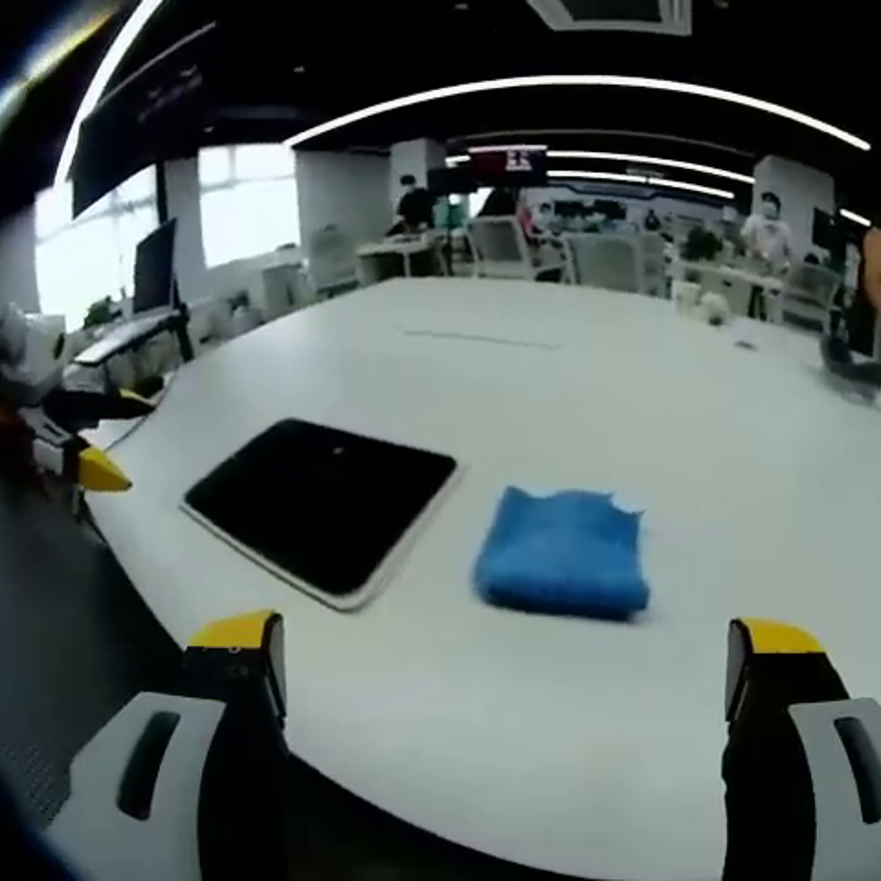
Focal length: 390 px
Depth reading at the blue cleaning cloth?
22.3 centimetres
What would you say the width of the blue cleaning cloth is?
9.7 centimetres
